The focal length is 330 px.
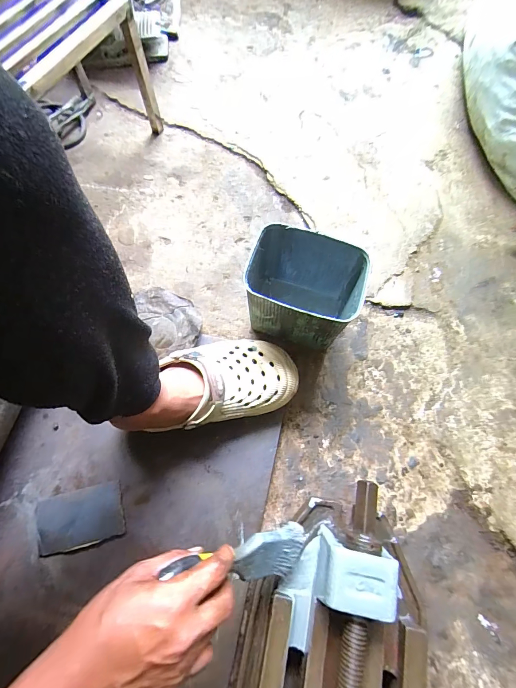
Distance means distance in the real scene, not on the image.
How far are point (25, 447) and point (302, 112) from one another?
863 mm

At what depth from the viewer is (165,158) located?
0.727m

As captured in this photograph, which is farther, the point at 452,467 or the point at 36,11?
the point at 36,11

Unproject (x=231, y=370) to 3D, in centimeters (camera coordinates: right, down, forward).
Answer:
(-4.0, 4.0, 48.7)

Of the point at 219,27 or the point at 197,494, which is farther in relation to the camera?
the point at 219,27

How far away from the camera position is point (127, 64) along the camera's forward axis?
2.633ft

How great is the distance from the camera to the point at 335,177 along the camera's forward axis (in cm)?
69.4

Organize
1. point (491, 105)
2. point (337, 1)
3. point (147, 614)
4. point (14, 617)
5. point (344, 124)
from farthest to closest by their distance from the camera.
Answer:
point (337, 1) > point (344, 124) > point (491, 105) > point (14, 617) > point (147, 614)

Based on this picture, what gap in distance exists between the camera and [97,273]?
0.209 metres

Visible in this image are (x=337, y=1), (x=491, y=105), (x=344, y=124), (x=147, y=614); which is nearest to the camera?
(x=147, y=614)

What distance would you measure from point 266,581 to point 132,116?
3.183ft

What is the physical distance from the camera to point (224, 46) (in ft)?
2.764

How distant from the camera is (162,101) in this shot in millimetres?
773

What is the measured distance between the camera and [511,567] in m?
0.470

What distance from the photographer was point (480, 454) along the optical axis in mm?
508

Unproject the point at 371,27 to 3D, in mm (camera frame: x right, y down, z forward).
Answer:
(286, -796, 826)

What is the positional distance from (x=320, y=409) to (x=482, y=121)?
65.7 cm

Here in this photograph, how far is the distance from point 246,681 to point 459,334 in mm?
591

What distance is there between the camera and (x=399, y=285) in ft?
2.002

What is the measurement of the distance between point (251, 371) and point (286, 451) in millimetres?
139

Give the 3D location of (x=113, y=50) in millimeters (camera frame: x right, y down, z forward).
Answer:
(-345, -702, 786)

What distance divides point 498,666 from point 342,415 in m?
0.372

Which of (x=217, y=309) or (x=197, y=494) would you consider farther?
(x=217, y=309)
